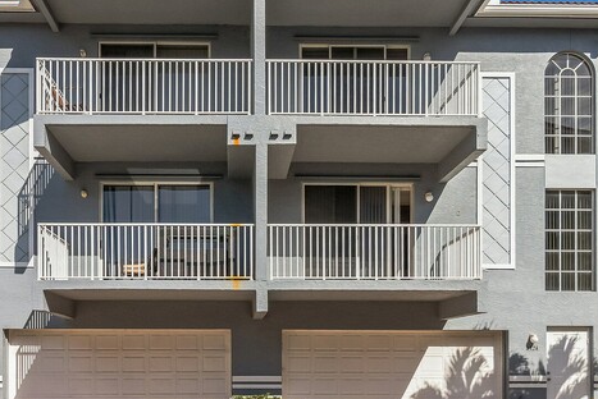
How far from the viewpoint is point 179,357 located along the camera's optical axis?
13.4 meters

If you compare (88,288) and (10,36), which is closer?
(88,288)

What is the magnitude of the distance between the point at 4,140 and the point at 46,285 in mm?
3729

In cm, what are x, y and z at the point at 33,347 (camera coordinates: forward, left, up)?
(1310, 536, -299)

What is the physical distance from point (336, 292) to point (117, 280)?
12.5 feet

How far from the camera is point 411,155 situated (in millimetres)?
13419

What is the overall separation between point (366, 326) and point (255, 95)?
17.1 feet

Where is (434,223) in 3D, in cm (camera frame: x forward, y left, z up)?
(1396, -274, -47)

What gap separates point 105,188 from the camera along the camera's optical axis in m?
13.4

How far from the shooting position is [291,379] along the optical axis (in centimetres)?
1360

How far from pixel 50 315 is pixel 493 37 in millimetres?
10768

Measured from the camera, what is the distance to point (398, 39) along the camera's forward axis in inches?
556

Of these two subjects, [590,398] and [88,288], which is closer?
[88,288]

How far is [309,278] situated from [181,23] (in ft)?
19.5

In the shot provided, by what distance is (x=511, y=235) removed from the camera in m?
14.1

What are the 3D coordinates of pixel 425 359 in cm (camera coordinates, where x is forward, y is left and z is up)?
(1400, -255, -327)

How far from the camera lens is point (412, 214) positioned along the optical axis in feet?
45.7

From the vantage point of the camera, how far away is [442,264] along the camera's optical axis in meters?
12.9

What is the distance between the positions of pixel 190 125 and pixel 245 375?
517 cm

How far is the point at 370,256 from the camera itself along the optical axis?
43.6 feet

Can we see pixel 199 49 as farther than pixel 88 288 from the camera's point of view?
Yes
